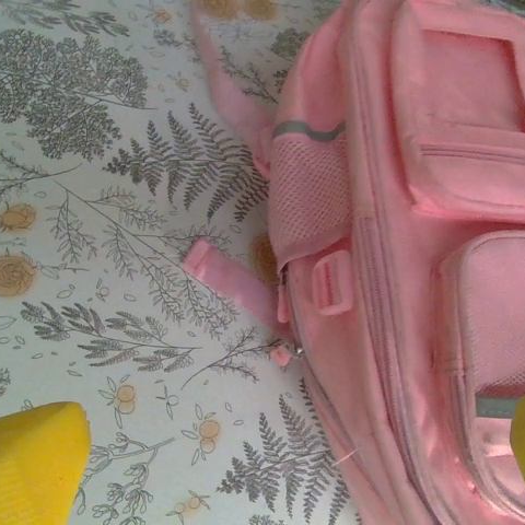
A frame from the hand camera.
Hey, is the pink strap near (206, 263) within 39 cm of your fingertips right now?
yes
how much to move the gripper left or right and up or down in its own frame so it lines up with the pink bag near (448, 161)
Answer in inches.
3.3 in right and 0.8 in up
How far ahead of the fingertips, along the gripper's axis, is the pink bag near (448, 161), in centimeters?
16.5 cm
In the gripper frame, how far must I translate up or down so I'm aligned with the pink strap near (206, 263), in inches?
2.4 in down
